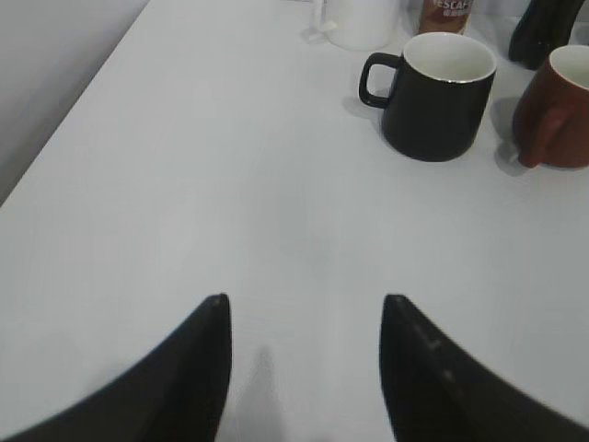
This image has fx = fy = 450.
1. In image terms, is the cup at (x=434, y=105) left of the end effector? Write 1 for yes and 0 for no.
0
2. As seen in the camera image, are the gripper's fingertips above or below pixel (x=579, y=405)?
above
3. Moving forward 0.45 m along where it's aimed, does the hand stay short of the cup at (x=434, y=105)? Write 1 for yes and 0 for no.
0
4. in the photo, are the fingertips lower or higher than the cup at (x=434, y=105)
lower
